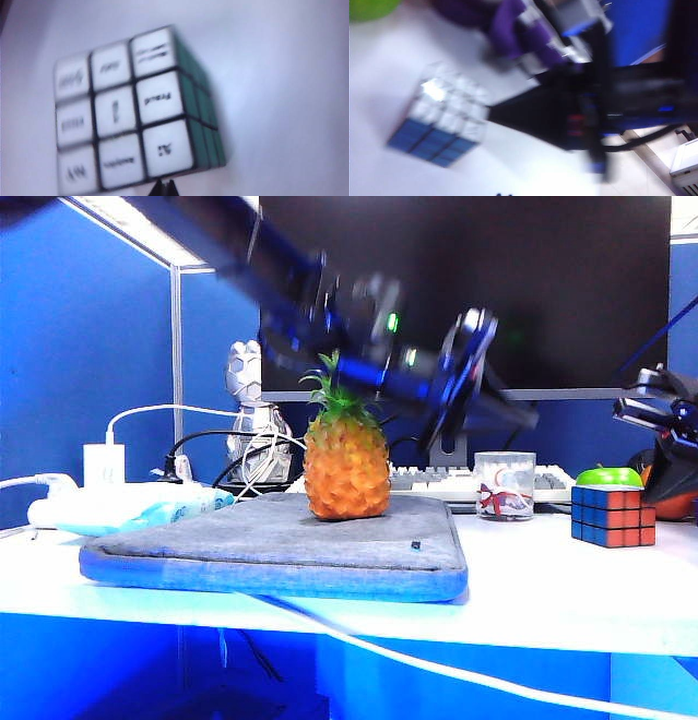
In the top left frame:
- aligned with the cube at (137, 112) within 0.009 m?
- Nope.
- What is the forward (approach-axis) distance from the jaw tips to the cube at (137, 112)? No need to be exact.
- Around 0.02 m.
